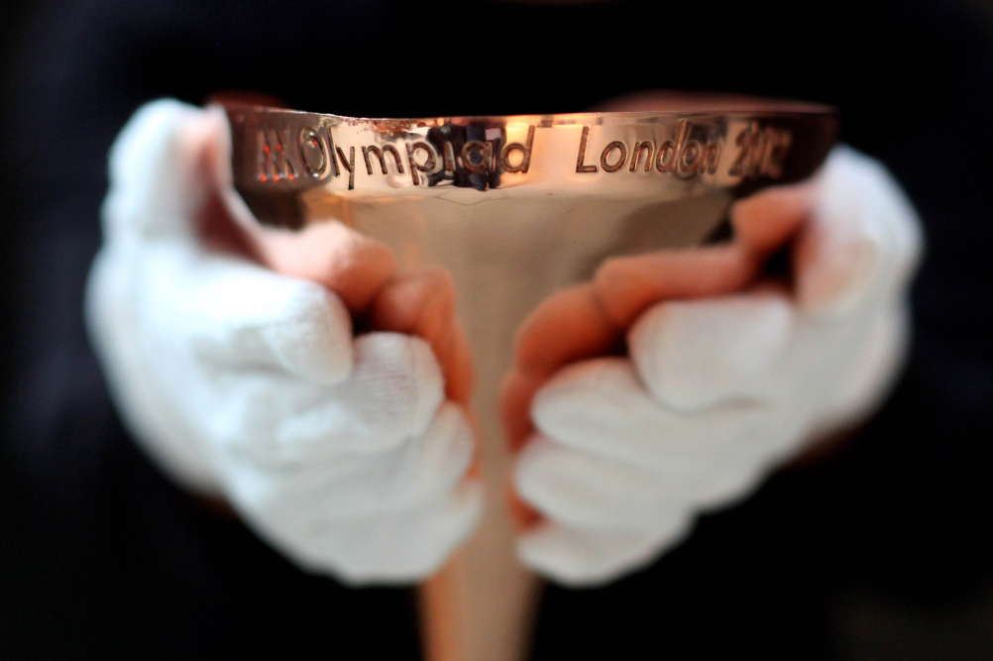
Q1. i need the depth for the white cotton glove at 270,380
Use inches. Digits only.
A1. 10.2

